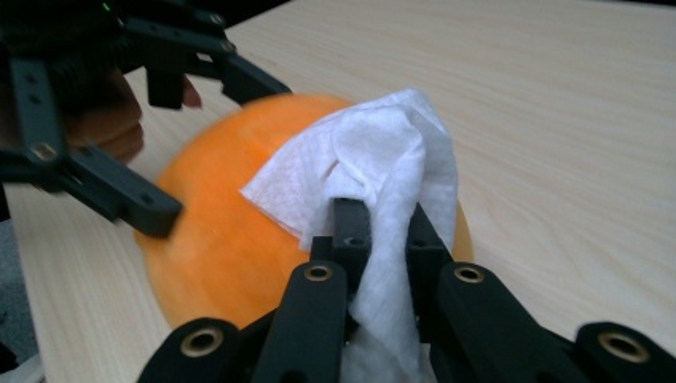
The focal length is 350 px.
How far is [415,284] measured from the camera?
0.252ft

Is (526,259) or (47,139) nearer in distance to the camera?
(47,139)

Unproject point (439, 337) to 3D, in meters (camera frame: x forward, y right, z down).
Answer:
(0.066, 0.019, 0.028)

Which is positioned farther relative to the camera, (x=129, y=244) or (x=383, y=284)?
(x=129, y=244)

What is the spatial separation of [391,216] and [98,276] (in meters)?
0.228

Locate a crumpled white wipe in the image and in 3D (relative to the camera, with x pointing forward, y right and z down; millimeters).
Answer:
(375,150), at (89, 10, -10)

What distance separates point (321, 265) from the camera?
0.071 metres

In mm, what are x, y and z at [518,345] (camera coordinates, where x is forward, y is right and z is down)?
(50, 26, 22)

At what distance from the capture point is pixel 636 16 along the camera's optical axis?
1.175ft

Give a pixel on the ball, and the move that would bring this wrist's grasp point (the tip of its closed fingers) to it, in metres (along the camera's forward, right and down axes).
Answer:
(216, 232), offset (-0.013, -0.044, 0.005)

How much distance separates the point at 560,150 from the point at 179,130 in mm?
330

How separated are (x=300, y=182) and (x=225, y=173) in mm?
30

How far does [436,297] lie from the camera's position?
6.7 cm

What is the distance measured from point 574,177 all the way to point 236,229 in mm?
220

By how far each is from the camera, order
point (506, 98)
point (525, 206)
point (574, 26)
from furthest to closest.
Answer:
1. point (574, 26)
2. point (506, 98)
3. point (525, 206)

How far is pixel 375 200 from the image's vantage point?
8.7 centimetres

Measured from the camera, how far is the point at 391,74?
0.351m

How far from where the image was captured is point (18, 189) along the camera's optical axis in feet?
1.024

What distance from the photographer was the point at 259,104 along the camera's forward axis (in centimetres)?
14.5
